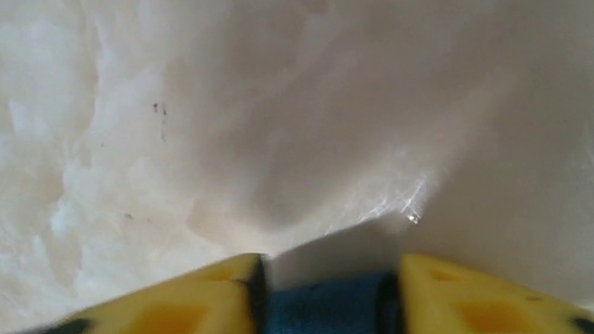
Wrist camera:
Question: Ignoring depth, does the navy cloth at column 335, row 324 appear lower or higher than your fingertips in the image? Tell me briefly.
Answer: In the image, the navy cloth at column 335, row 324 appears lower than the fingertips.

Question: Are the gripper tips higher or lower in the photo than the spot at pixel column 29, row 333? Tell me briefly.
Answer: The gripper tips are higher in the photo.

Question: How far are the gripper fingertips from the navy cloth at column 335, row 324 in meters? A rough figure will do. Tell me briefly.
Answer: 0.01 m.

